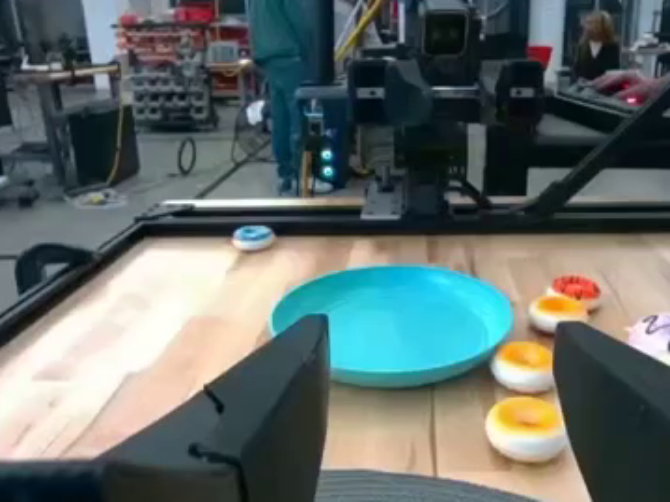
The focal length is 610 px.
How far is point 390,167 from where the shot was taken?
74.9 centimetres

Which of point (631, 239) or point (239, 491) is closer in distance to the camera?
point (239, 491)

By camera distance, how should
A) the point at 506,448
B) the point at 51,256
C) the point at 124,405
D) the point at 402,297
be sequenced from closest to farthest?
the point at 506,448 → the point at 124,405 → the point at 402,297 → the point at 51,256

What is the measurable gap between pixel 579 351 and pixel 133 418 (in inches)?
13.95

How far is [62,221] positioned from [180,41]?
1.78 m

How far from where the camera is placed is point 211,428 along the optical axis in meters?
0.07

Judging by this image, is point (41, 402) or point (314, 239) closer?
point (41, 402)

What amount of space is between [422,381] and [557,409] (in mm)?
87

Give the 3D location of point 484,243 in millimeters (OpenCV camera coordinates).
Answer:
(168, -9, 663)

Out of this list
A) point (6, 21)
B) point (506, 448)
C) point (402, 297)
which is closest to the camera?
point (506, 448)

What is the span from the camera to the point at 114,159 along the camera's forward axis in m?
3.83

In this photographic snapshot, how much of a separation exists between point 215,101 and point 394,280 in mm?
4477

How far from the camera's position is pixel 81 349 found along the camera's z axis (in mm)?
478

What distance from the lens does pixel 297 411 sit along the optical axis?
0.08 meters

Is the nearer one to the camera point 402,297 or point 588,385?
point 588,385

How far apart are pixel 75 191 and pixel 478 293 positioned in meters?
3.65

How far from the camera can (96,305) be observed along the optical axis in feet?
1.81

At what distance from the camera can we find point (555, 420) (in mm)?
353

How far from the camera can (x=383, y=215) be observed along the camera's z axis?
28.12 inches

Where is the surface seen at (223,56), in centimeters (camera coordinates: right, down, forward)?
(-81.3, -143.6, 453.4)

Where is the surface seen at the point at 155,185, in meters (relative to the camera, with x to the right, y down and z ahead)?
(-1.032, -0.384, 3.640)

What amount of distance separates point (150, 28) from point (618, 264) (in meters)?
4.44

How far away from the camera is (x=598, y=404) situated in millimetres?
87
